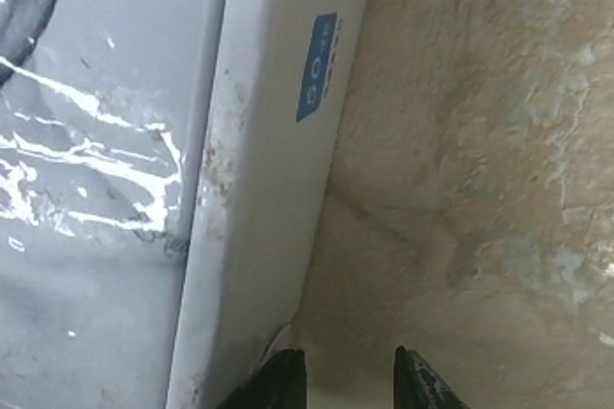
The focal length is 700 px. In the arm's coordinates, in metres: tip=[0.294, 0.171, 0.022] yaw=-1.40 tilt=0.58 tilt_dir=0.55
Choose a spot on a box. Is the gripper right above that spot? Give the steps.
Box: pixel (57, 101)
Where the gripper would land: (358, 340)
Gap right in the picture ≈ -0.025 m
Gap up in the picture ≈ 0.058 m
Picture right, in the arm's axes = (cos(yaw), sin(yaw)) = (cos(-1.40), sin(-1.40)) = (0.170, -0.985)
Picture up, in the arm's axes = (-sin(yaw), cos(yaw)) = (0.985, 0.170)
Move = gap right * picture right + gap up * picture up = -0.025 * (0.170, -0.985) + 0.058 * (0.985, 0.170) = (0.053, 0.034) m
Goal = tip + move = (0.294, 0.171) + (0.053, 0.034) = (0.347, 0.205) m
Distance to move = sqrt(0.053^2 + 0.034^2) = 0.063 m
Lined up (within 0.02 m)? 0.063 >= 0.02, so no
